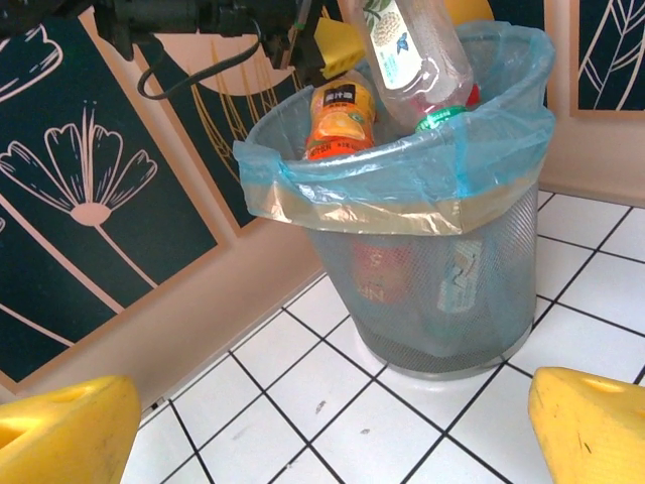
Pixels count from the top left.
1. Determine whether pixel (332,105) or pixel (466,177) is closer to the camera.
pixel (466,177)
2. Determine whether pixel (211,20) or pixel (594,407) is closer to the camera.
pixel (594,407)
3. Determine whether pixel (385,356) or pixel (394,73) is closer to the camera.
pixel (394,73)
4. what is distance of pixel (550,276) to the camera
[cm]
48
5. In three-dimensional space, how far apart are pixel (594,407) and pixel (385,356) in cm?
38
